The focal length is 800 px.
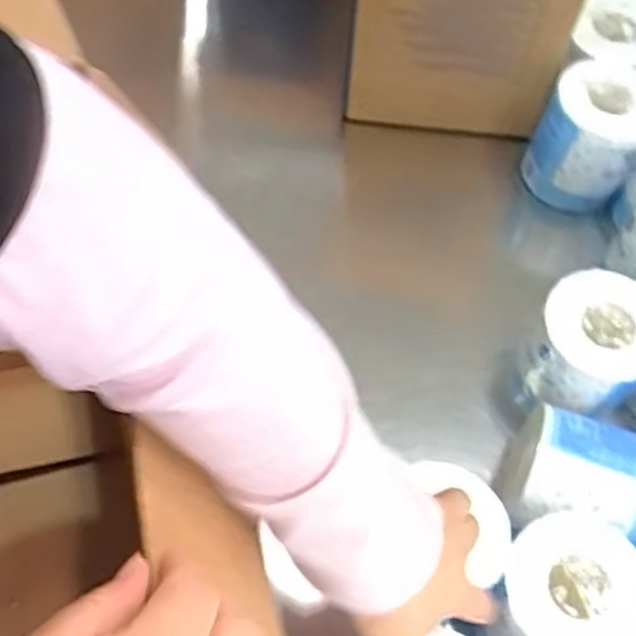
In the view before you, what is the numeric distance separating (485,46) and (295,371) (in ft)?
1.833

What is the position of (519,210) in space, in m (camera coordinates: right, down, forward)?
(0.238, -0.126, 0.963)

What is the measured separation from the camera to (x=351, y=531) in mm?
365

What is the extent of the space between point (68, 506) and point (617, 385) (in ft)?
1.456

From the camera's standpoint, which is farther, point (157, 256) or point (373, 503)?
point (373, 503)

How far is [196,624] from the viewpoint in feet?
0.824

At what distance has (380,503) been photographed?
0.389m

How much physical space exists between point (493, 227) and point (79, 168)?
81.3 centimetres

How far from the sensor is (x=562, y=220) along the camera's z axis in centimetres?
86.3

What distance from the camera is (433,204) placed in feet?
3.278

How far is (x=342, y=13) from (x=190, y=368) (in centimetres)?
102.6

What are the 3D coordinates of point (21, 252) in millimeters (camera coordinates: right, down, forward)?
(-84, -19, 225)

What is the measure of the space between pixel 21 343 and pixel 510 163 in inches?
29.86

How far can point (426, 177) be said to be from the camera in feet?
3.143

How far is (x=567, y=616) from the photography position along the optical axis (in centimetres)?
51.8

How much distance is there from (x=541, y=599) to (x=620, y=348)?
21.0 centimetres

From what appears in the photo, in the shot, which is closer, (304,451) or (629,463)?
(304,451)

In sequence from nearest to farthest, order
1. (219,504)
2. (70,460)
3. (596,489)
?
(219,504)
(596,489)
(70,460)

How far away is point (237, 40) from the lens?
1.230 metres

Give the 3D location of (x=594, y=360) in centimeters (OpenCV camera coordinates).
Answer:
(21.2, 3.4, 62.0)

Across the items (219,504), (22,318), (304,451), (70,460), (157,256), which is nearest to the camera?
(22,318)

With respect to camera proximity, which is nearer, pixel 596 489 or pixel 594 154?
pixel 596 489

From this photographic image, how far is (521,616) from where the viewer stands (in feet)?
1.703
